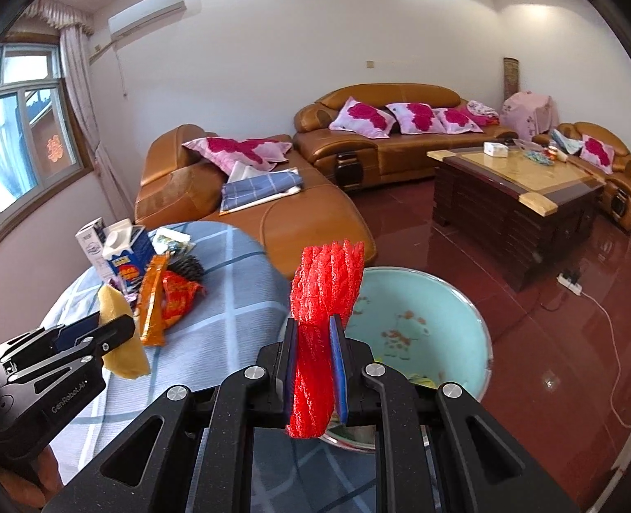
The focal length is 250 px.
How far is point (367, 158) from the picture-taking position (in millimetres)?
1707

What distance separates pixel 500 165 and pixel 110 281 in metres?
1.562

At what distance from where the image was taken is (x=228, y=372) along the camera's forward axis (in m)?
0.207

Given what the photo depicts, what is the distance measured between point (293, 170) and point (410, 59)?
7.596ft

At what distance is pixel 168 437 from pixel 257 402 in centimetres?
3.0

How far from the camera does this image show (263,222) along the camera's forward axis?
0.923 metres

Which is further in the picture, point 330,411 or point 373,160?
point 373,160

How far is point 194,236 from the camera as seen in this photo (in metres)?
0.443

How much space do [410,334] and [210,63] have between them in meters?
2.674

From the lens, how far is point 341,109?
2.011 m

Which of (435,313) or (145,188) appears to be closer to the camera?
(435,313)

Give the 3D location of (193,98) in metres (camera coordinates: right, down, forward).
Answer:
(-1.164, -1.531, 1.901)

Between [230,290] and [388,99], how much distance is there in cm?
247.9

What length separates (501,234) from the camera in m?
0.931

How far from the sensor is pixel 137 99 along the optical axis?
167.8 centimetres

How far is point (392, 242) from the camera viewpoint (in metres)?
1.375

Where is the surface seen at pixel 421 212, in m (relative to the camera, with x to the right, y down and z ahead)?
(0.702, -0.290, 1.562)

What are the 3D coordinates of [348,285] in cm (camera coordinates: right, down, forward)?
(1.7, 1.5, 12.8)

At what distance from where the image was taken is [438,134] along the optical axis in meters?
1.878

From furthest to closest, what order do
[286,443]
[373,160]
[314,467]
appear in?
[373,160] > [314,467] > [286,443]

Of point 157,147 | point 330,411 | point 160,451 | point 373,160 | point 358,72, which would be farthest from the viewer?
point 358,72

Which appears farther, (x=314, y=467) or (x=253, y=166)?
(x=253, y=166)

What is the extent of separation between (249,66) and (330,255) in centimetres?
261.2
